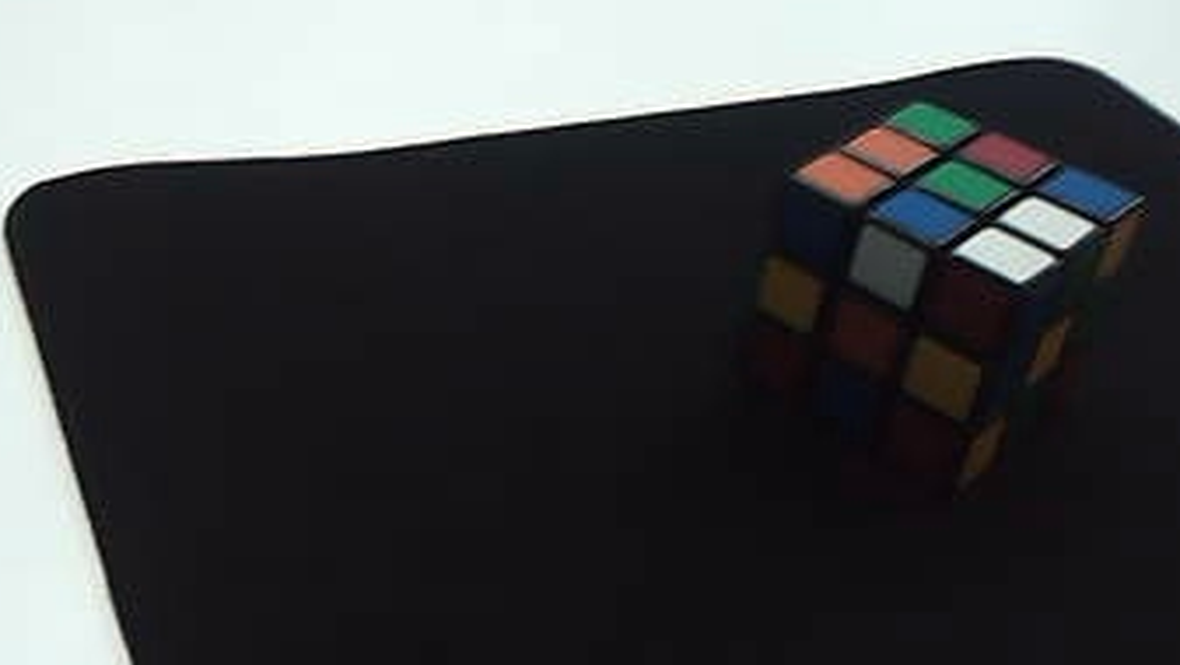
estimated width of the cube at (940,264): 3.1 in
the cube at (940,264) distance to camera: 13.1 in
